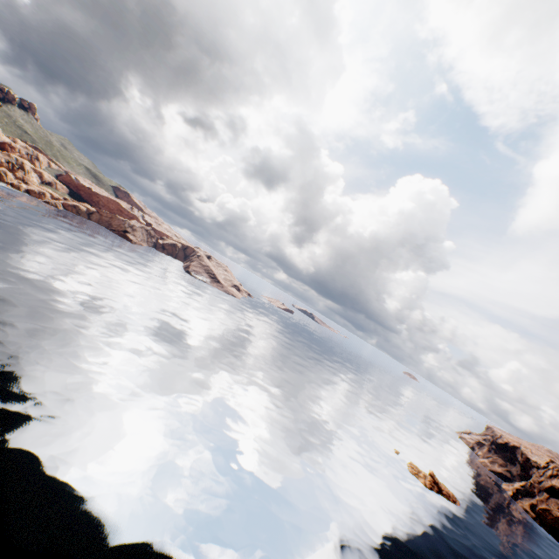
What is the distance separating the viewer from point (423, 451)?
243ft

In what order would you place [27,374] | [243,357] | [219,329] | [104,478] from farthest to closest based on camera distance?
[219,329] > [243,357] > [27,374] > [104,478]

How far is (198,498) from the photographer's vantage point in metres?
24.7

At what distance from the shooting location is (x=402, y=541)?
3441 cm

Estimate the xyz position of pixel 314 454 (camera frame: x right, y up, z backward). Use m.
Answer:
(5.20, -26.39, -42.12)

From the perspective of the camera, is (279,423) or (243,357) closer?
(279,423)

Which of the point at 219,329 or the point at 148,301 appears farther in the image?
the point at 219,329

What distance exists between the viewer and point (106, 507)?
19969 millimetres

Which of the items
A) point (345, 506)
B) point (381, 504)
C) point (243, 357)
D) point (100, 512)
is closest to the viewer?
point (100, 512)

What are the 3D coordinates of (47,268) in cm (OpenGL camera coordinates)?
(-4275, 201, -5153)

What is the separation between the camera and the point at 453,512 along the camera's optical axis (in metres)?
49.9

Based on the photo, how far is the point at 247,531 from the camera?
24281mm

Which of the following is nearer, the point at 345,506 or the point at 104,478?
the point at 104,478

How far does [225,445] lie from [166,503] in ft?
35.6

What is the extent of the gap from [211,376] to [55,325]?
2342 centimetres

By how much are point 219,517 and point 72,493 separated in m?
11.7

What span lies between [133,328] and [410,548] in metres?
49.6

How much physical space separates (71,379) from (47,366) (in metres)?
2.78

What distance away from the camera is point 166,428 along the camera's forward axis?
30.4 meters

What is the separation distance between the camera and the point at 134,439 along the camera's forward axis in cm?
2677

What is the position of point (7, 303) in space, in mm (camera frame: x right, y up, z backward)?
(-34496, -3045, -35438)

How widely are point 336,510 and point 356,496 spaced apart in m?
6.50

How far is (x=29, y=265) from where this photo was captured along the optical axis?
4872 centimetres
